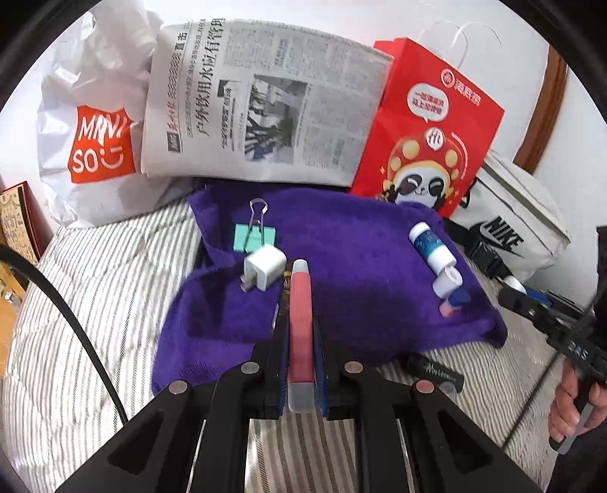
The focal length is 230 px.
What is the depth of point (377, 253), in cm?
28.2
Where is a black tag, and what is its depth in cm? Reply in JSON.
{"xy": [436, 373], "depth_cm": 17.3}
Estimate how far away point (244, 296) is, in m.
0.202
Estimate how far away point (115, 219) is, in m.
0.224
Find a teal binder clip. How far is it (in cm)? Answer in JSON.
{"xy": [255, 236], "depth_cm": 23.3}
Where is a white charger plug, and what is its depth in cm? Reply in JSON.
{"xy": [263, 271], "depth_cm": 19.3}
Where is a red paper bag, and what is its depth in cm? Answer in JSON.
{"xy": [428, 128], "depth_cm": 24.9}
